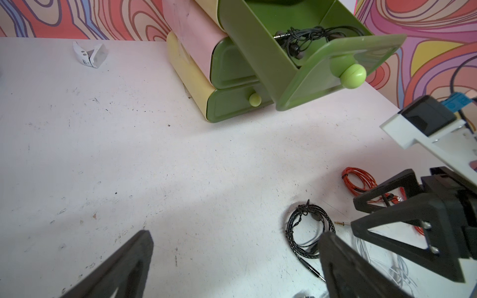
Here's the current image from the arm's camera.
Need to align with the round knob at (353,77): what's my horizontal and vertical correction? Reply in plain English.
Before approaching the round knob at (353,77), the arm must first move 0.119 meters to the right and 0.070 meters up.
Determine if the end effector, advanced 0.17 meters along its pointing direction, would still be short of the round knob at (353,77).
no
